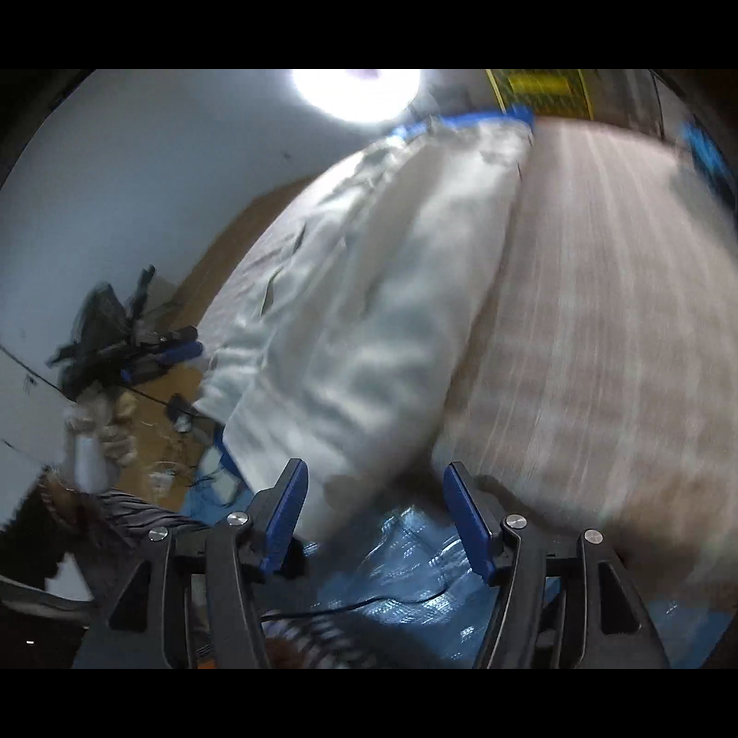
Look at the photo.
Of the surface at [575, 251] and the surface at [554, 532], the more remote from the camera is the surface at [575, 251].
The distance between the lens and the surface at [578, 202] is 15 centimeters.
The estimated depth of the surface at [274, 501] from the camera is 9 centimeters.
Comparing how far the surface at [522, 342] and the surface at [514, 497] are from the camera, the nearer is the surface at [514, 497].
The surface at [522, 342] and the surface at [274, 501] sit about 14 centimeters from each other.
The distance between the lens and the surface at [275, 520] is 8 centimeters.
